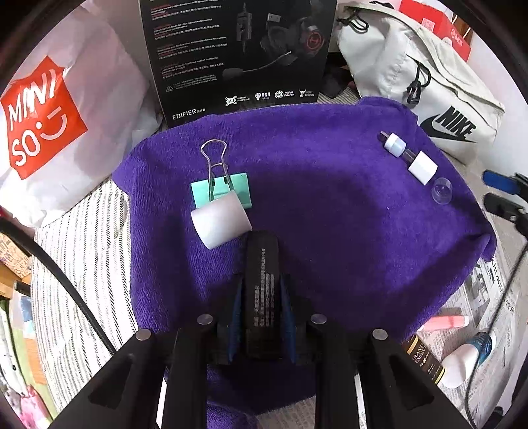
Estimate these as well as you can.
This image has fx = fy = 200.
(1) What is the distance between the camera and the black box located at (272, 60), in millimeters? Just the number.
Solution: 170
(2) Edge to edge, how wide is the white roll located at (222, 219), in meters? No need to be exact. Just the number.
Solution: 0.03
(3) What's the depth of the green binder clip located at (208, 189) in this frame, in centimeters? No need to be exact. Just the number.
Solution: 14
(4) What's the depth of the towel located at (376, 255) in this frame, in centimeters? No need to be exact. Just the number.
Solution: 14
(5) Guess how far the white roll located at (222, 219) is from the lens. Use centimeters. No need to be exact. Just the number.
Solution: 12
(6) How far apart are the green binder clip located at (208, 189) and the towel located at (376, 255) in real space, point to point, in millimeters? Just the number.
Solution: 135
